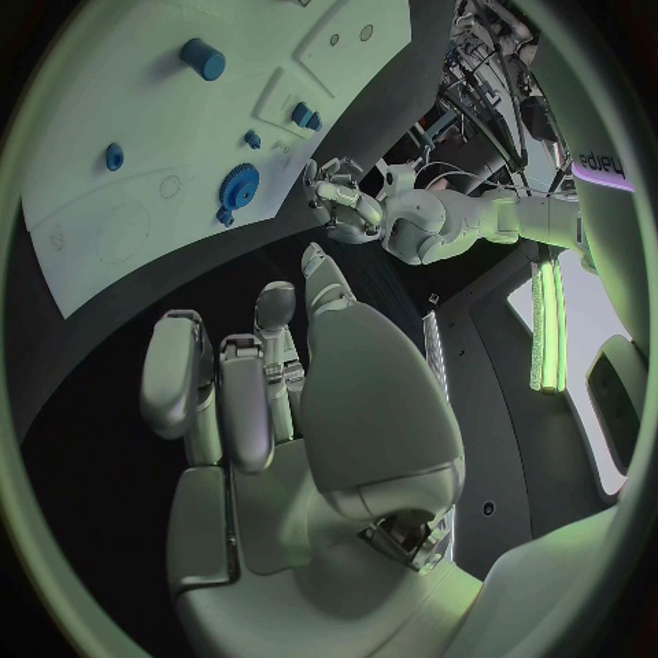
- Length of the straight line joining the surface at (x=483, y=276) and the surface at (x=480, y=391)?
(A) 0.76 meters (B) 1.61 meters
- B
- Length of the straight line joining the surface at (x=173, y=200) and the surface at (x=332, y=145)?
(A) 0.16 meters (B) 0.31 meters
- B
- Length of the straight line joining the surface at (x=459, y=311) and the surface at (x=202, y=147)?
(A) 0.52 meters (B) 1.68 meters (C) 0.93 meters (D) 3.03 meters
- D
